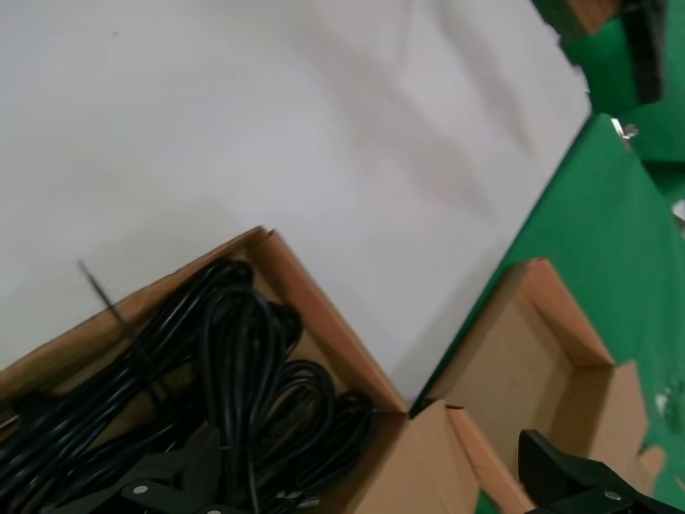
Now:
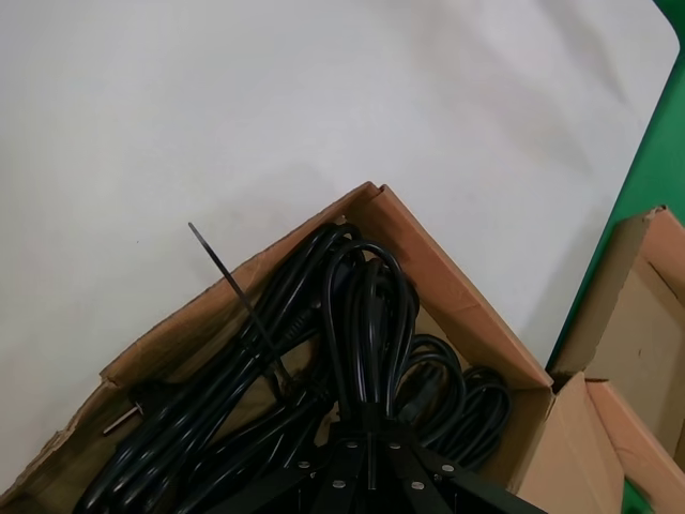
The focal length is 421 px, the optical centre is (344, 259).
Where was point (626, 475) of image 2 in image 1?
[481, 488]
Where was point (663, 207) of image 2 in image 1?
[541, 257]
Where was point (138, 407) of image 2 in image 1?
[18, 416]
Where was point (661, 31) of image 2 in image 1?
[571, 93]
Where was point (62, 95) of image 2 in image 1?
out of view
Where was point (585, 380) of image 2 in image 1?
[446, 406]
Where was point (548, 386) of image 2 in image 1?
[405, 412]
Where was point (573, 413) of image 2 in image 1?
[430, 435]
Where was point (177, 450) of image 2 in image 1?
[47, 456]
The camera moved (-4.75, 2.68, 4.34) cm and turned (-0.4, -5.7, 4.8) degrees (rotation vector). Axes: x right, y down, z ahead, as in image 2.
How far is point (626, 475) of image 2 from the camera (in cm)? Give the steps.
In image 1: (481, 488)
Lens distortion: small
Corrected for the turn = (481, 488) rotated by (0.4, 5.7, -4.8) degrees = (548, 479)
Parallax in x = 548 - 626 = -78 px
Pixels from centre = 548 - 344 = 204 px
Depth = (focal length · move right - pixels from centre · move ahead) / parallax = (421 · (-4.75) - 204 · 4.34) / (-78) = (-1999.75 - 885.36) / (-78) = -2885.11 / (-78) = 37.0 cm
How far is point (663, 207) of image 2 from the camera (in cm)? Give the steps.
In image 1: (541, 257)
Lens distortion: small
Corrected for the turn = (541, 257) rotated by (0.4, 5.7, -4.8) degrees = (594, 235)
Parallax in x = 594 - 663 = -69 px
Pixels from centre = 594 - 344 = 250 px
Depth = (focal length · move right - pixels from centre · move ahead) / parallax = (421 · (-4.75) - 250 · 4.34) / (-69) = (-1999.75 - 1085) / (-69) = -3084.75 / (-69) = 44.7 cm
